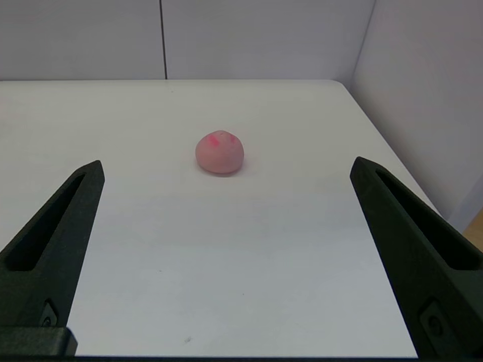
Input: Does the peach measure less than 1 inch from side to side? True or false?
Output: false
